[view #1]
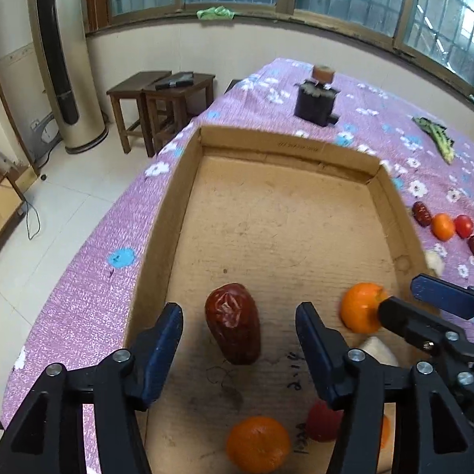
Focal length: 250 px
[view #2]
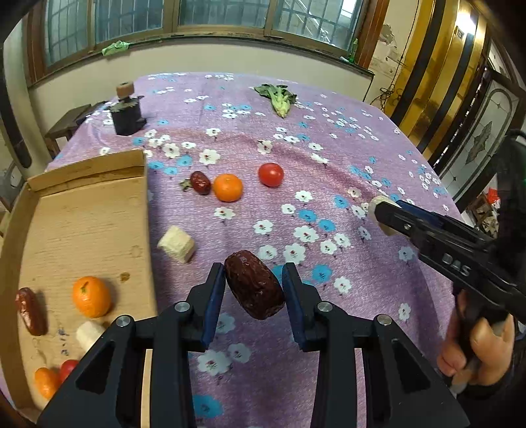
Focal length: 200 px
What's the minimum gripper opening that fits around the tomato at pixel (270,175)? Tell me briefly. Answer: roughly 3.2 cm
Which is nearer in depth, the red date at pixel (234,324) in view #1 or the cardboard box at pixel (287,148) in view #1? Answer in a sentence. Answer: The red date is nearer.
